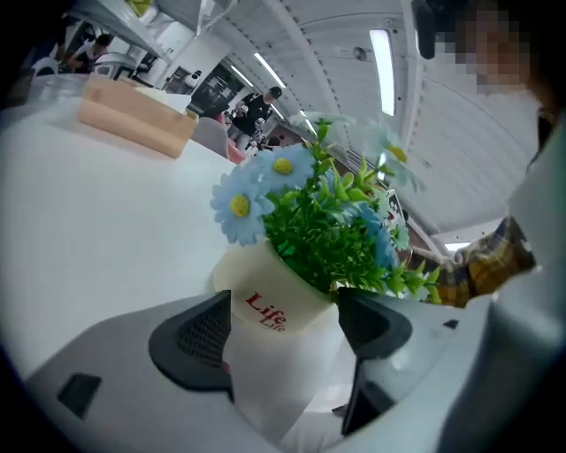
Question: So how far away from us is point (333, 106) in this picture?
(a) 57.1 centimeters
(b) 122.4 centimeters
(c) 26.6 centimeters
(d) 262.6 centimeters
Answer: d

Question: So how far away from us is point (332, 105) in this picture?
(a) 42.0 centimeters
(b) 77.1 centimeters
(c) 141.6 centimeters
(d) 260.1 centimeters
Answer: d

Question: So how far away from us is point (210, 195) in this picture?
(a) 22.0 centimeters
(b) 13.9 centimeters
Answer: a

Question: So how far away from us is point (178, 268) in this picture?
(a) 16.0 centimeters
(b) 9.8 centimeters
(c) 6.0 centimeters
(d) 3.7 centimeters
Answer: b

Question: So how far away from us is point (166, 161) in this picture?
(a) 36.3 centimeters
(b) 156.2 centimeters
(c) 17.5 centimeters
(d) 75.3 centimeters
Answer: c

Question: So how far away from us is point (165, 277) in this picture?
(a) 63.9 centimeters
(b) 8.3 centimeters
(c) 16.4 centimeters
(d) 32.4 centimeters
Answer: b

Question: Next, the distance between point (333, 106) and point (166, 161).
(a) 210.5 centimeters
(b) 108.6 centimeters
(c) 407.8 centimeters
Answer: c

